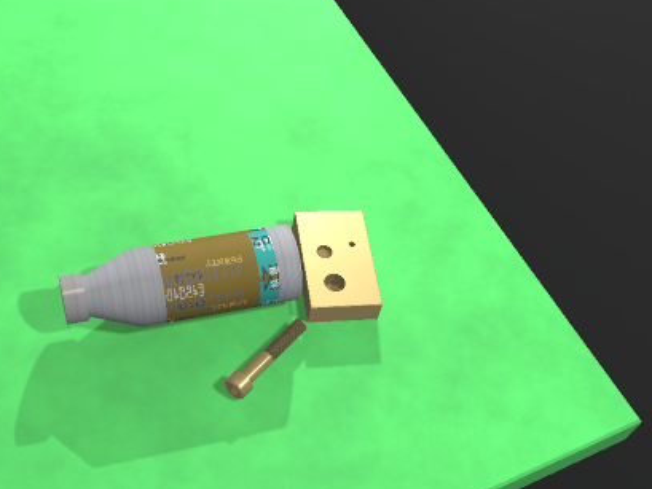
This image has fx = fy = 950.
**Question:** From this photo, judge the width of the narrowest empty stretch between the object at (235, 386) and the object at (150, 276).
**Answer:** ~1.2 centimetres

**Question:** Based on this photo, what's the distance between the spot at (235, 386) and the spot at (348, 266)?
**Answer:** ~11.7 centimetres

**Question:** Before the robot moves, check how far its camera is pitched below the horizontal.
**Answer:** ~52°

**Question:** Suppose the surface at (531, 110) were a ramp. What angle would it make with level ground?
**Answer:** ~90°

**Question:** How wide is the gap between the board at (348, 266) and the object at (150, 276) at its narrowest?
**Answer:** ~0.6 centimetres

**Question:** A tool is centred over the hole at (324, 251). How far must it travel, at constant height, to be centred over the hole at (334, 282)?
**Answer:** ~2.5 centimetres

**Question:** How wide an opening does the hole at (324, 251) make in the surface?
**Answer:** ~1.1 centimetres

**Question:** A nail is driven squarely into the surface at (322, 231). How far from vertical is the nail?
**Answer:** ~0°

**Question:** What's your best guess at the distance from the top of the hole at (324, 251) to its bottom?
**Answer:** ~0.5 centimetres

